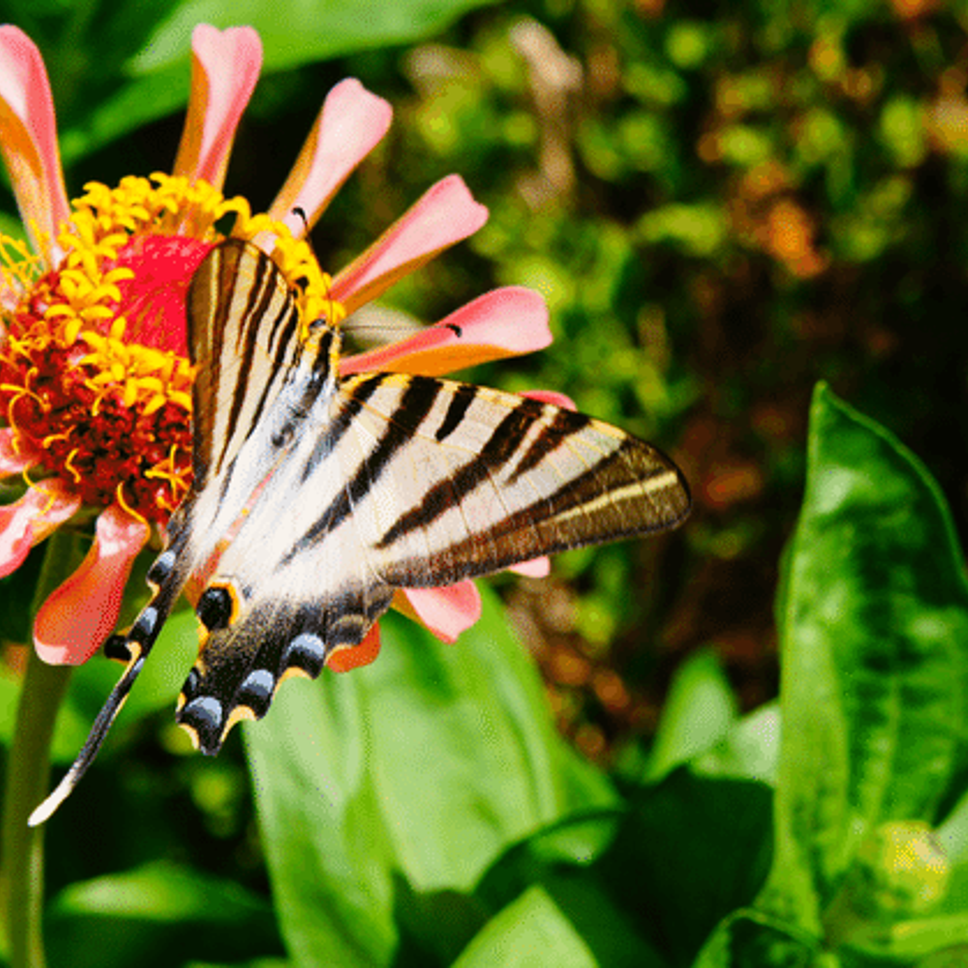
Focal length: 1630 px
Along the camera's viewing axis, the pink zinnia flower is 12.6 centimetres out.
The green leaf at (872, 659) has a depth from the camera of 13.3 centimetres.
